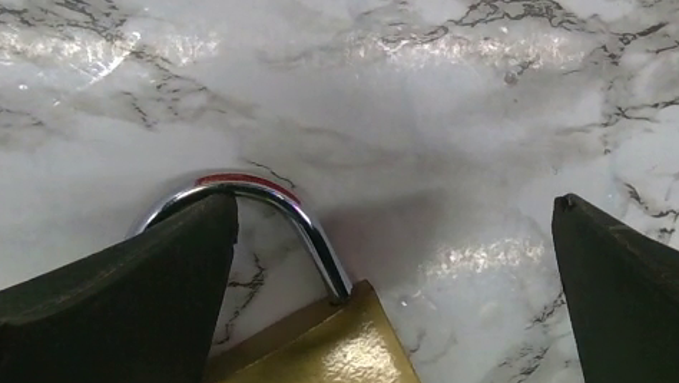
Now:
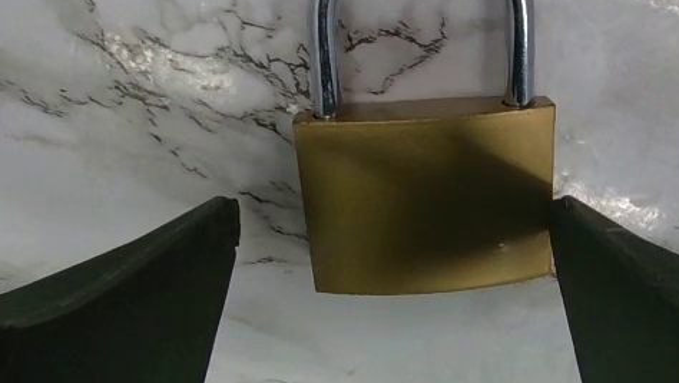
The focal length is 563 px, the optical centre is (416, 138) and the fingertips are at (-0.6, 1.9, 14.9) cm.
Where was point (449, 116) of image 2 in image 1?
[294, 338]
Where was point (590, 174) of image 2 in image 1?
[437, 323]
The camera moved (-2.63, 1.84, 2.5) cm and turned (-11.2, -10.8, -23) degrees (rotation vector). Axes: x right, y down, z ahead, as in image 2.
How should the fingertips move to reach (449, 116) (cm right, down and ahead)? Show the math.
Same point in image 1: (294, 338)
Lens distortion: small
Without the rotation = (294, 338) rotated by (11.2, 10.8, 23) degrees = (360, 181)
Shift in x = 360 - 449 = -89 px
Pixels from centre = 360 - 416 = -56 px
Depth = (focal length * move right - pixels from centre * move ahead) / shift = (563 * (-2.63) - (-56) * 2.5) / (-89) = (-1480.69 - (-140)) / (-89) = -1340.69 / (-89) = 15.1 cm
Right of the camera = (x - centre x) * depth / focal length = (449 - 416) * 15.1 / 563 = 0.9 cm
Down from the camera = (y - centre y) * depth / focal length = (116 - 138) * 15.1 / 563 = -0.6 cm
From the fingertips = (right, down, depth) - fingertips = (0.9, -0.6, 15.1) - (-0.6, 1.9, 14.9) = (1.5, -2.5, 0.2) cm
Would the fingertips close on that exact spot? no
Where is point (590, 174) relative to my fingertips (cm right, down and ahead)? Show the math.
Same point in image 1: (437, 323)
Lens distortion: small
Without the rotation = (437, 323) rotated by (11.2, 10.8, 23) degrees = (488, 226)
Shift in x = 488 - 590 = -102 px
Pixels from centre = 488 - 416 = 72 px
Depth = (focal length * move right - pixels from centre * move ahead) / shift = (563 * (-2.63) - 72 * 2.5) / (-102) = (-1480.69 - 180) / (-102) = -1660.69 / (-102) = 16.3 cm
Right of the camera = (x - centre x) * depth / focal length = (590 - 416) * 16.3 / 563 = 5.0 cm
Down from the camera = (y - centre y) * depth / focal length = (174 - 138) * 16.3 / 563 = 1.0 cm
From the fingertips = (right, down, depth) - fingertips = (5.0, 1.0, 16.3) - (-0.6, 1.9, 14.9) = (5.6, -0.9, 1.4) cm
Would the fingertips close on that exact spot? no
